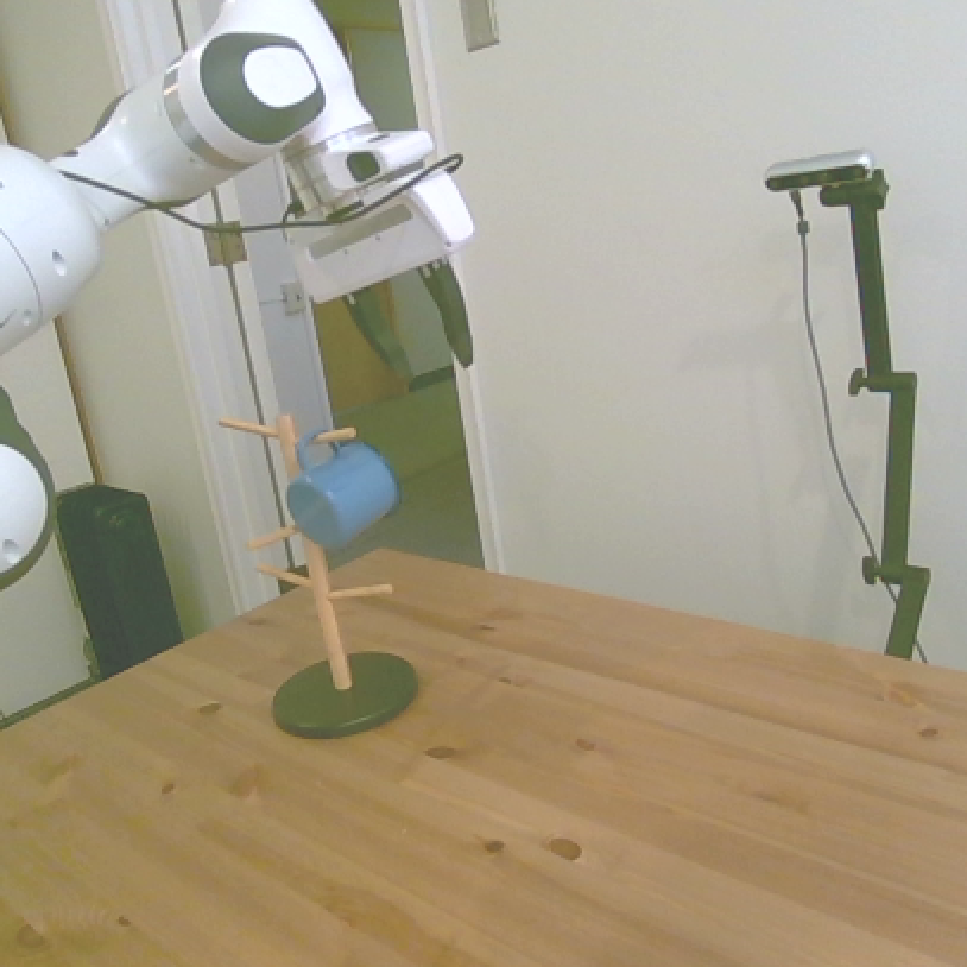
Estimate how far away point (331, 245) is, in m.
0.868
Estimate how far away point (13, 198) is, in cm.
54.4
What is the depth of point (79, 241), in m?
0.578
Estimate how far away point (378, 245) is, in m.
0.833
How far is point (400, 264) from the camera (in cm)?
83.1
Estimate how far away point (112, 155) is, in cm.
74.6
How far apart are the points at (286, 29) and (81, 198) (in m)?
0.268
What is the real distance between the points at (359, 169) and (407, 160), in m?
0.041
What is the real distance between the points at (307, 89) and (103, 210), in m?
0.184
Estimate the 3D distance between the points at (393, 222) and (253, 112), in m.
0.149
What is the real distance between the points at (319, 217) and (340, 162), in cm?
8.1
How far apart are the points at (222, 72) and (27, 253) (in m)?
0.230
